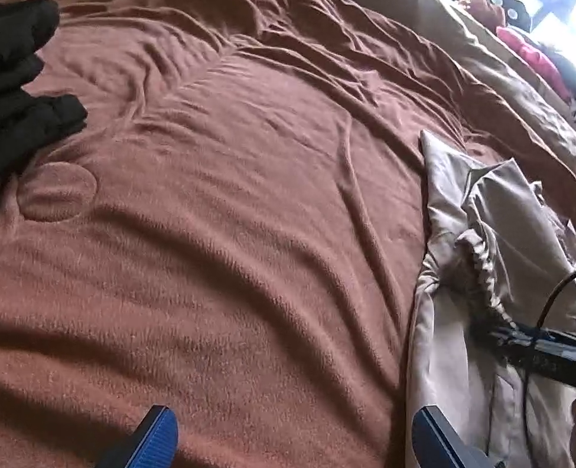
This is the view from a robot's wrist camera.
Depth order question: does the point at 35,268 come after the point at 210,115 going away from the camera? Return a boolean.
false
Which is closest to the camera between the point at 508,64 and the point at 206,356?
the point at 206,356
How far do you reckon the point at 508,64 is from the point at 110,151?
about 1654 millimetres
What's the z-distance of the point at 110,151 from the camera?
about 228 millimetres
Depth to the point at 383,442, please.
about 172 millimetres
